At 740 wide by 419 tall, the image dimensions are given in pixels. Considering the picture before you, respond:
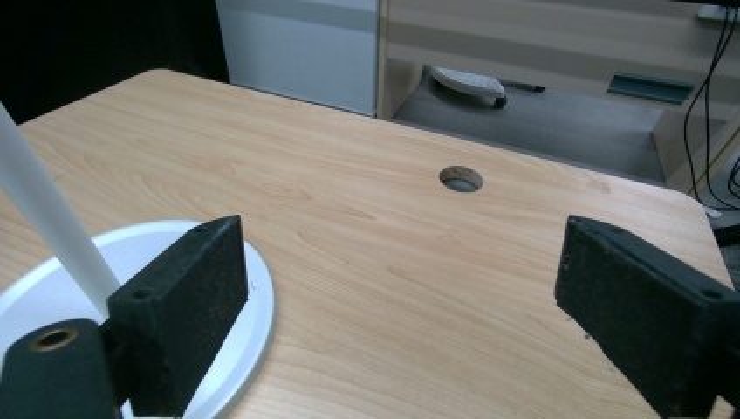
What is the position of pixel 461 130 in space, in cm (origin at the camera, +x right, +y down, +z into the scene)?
(41.8, -36.0, 169.6)

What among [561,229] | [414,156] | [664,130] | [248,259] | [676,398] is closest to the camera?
[676,398]

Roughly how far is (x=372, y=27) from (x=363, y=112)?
1.163ft

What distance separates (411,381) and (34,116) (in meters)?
1.622

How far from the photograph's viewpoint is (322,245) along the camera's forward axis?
0.349 metres

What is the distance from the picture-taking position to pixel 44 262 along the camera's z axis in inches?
11.85

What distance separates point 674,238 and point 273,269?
38.8 centimetres

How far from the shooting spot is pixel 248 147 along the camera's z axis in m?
0.465

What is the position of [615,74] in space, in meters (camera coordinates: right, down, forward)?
(0.779, -0.431, 1.186)

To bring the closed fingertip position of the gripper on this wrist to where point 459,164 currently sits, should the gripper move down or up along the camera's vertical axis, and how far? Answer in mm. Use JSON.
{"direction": "up", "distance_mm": 63}

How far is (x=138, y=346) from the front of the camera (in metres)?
0.061

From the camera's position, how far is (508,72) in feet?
4.330

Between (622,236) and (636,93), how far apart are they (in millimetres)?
1427

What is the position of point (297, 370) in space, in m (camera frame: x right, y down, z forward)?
(-0.049, 0.111, 0.262)

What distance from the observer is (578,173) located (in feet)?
1.473

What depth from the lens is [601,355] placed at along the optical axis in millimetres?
276

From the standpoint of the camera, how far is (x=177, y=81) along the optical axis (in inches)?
23.64

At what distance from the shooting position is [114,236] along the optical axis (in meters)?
0.330

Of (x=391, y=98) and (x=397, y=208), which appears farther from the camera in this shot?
(x=391, y=98)

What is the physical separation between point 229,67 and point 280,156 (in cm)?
153.2

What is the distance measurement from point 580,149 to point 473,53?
26.44 inches

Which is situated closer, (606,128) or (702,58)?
(702,58)

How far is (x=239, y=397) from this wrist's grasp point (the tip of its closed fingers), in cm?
19.9

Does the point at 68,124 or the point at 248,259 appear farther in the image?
the point at 68,124

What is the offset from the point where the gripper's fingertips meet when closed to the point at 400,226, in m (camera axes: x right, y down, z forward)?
(0.022, 0.007, 0.260)

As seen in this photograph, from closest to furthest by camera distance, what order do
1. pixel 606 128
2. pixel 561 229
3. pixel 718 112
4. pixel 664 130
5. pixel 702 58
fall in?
1. pixel 561 229
2. pixel 702 58
3. pixel 718 112
4. pixel 664 130
5. pixel 606 128

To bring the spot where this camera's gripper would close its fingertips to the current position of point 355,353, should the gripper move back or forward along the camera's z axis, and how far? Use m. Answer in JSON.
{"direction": "forward", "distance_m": 0.160}
